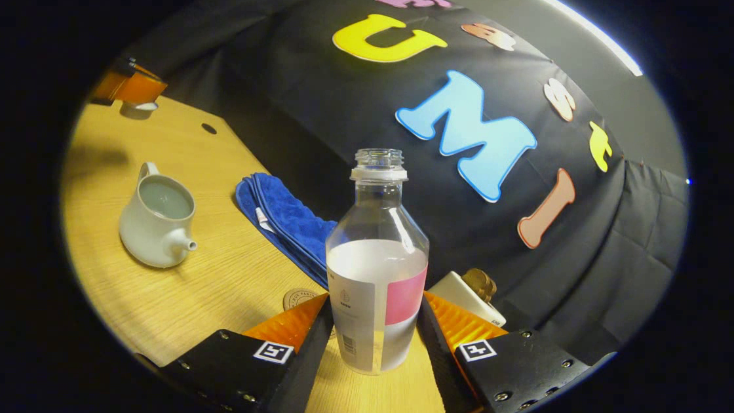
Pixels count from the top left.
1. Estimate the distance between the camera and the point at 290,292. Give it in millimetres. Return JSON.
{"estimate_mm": 240}
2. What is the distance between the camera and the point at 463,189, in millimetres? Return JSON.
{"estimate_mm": 508}
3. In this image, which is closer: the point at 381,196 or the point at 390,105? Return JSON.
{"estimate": "point at 381,196"}
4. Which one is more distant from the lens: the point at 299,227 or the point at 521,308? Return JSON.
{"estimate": "point at 521,308"}
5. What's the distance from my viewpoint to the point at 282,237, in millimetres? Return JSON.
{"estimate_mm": 327}
